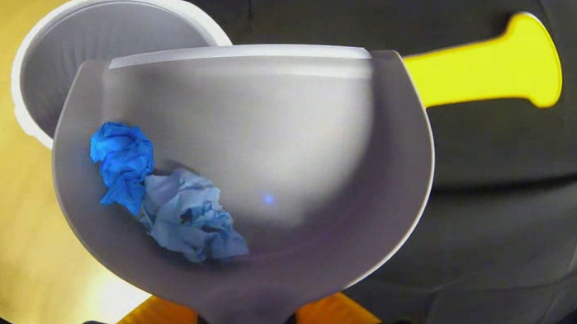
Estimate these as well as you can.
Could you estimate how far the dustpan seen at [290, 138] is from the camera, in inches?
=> Looks like 6.3 in.
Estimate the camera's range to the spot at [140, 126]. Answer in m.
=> I'd say 0.146 m.
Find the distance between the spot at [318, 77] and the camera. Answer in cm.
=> Depth: 15.9 cm.
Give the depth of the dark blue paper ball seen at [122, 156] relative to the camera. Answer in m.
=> That's 0.130 m.
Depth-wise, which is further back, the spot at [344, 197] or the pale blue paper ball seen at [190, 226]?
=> That would be the spot at [344, 197].
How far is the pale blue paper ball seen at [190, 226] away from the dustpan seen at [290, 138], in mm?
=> Around 82 mm, point to point.
